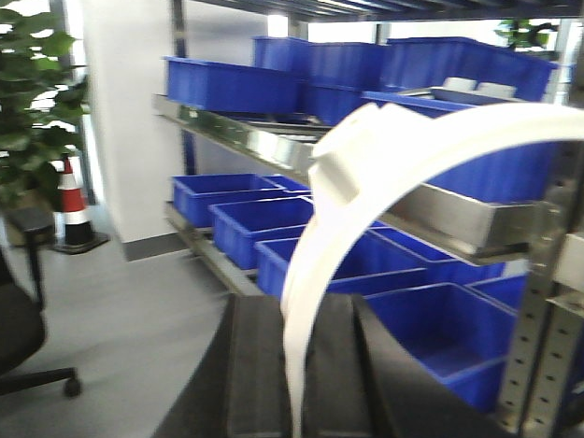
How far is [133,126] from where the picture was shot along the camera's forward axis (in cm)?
232.9

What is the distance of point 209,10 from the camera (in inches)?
90.07

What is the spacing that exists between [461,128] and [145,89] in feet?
7.926

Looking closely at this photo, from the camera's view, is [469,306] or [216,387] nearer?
[216,387]

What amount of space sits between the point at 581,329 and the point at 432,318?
0.689 metres

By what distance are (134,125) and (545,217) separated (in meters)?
2.009

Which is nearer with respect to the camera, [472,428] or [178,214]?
[472,428]

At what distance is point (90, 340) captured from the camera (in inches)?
77.41

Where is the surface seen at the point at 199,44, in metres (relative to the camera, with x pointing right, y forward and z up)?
(-0.464, 2.315, 0.878)

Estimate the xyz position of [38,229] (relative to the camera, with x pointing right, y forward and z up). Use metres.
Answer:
(-0.751, 1.394, -0.030)

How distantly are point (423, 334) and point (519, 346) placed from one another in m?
0.620

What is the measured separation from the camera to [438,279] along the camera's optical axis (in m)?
1.622

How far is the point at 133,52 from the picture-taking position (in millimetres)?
2224

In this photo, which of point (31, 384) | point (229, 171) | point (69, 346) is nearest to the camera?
point (31, 384)

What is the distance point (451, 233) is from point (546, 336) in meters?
0.254

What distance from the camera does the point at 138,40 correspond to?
221.7cm

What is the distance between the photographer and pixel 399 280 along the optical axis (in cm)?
152.6

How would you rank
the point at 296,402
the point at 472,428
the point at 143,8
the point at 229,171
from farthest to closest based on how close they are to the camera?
the point at 229,171 > the point at 143,8 > the point at 296,402 > the point at 472,428

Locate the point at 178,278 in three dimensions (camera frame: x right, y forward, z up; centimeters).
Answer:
(-58.3, 241.3, -30.7)

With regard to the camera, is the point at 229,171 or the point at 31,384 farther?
the point at 229,171

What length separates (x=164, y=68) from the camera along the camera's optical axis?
2.303m

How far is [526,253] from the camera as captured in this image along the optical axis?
0.846 meters

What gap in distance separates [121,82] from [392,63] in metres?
1.345
